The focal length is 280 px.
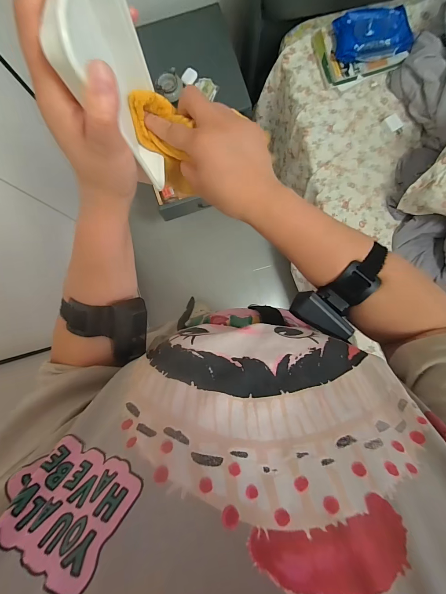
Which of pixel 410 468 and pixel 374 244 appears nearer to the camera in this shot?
pixel 410 468

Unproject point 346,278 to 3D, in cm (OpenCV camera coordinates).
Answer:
(12.5, -1.8, 28.7)

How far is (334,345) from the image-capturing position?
272mm

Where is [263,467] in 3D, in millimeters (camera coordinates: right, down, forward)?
(27, 113, 188)

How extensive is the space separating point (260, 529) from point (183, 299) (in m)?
1.319

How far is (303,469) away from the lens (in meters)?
0.185

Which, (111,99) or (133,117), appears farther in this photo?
(133,117)

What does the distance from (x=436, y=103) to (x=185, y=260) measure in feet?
3.582

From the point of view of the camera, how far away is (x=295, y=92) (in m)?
0.963

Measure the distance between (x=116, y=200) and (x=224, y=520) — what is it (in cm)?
25.1

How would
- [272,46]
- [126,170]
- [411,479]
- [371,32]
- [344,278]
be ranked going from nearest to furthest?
[411,479] < [126,170] < [344,278] < [371,32] < [272,46]

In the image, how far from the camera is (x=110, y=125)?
189 mm

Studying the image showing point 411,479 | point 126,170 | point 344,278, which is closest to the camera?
point 411,479

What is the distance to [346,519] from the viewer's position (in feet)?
0.526

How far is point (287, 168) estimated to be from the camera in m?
1.121

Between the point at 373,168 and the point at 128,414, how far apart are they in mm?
1072

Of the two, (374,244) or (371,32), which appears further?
(371,32)

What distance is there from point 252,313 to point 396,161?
90.0 cm

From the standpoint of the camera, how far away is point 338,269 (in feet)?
0.951

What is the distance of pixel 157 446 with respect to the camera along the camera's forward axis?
0.609ft

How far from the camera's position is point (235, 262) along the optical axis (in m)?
1.377

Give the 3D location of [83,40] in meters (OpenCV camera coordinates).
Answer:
(-0.111, -0.205, 0.227)

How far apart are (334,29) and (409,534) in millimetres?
1251
